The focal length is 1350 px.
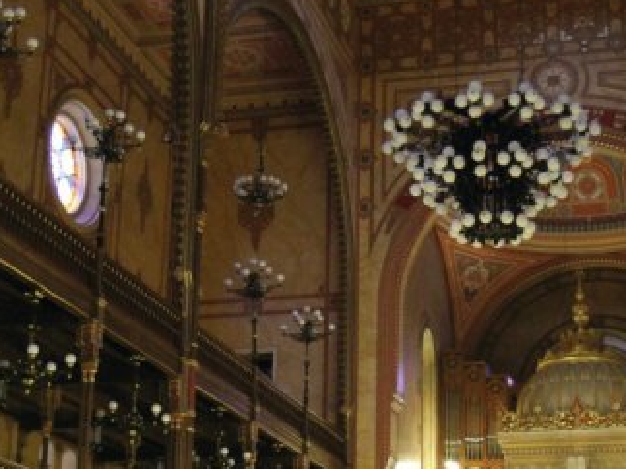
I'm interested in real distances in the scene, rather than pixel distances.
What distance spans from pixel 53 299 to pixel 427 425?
18645 millimetres

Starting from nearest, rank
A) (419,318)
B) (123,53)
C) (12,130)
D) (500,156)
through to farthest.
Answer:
(500,156) → (12,130) → (123,53) → (419,318)

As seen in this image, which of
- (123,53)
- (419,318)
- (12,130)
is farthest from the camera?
(419,318)

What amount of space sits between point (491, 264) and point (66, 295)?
67.5 ft

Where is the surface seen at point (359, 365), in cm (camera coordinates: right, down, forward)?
(105, 292, 2997)

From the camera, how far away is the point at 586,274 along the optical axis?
37450 mm

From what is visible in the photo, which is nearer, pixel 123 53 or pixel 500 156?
pixel 500 156

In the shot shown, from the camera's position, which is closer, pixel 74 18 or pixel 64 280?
pixel 64 280

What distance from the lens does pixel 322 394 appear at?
1196 inches

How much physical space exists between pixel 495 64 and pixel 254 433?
33.6 ft

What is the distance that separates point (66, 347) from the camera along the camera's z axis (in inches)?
857

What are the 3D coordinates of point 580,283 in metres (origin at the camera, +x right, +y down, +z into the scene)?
(7.12, 1.31, 35.44)

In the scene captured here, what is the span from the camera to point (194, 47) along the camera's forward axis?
2194 cm

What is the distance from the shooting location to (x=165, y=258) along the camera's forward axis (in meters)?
28.4

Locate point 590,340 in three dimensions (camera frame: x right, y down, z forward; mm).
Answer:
(7178, 2734, 34449)

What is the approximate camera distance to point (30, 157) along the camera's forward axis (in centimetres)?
2368

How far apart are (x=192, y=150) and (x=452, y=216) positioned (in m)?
6.03

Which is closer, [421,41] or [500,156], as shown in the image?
[500,156]

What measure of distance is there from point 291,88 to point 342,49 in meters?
1.76

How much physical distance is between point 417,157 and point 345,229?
13.5 m

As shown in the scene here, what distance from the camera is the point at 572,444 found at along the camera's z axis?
3275 centimetres

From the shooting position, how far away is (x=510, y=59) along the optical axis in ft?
96.8

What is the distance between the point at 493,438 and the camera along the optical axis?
3613cm
